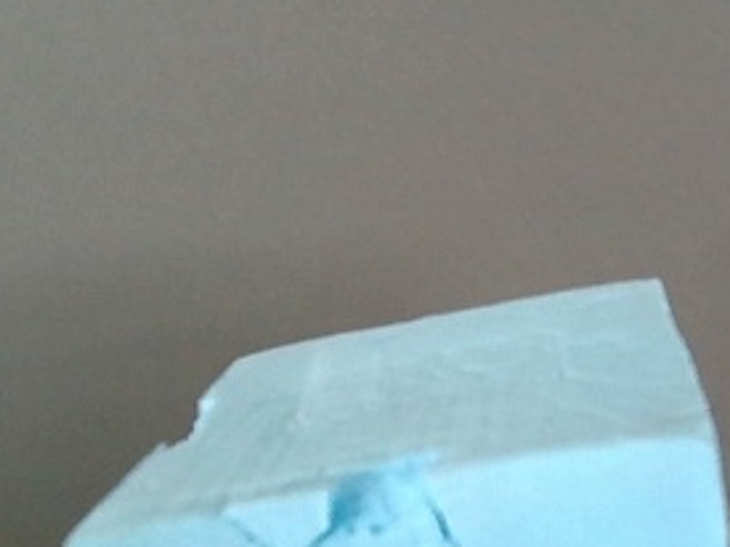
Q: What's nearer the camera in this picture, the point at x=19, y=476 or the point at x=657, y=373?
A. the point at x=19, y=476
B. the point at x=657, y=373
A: B
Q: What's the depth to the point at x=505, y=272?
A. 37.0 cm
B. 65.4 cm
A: A
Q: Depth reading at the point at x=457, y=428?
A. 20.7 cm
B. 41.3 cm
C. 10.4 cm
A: C
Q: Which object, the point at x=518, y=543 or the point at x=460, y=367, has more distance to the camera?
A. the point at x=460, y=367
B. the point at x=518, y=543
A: A
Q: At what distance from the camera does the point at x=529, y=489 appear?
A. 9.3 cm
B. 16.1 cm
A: A
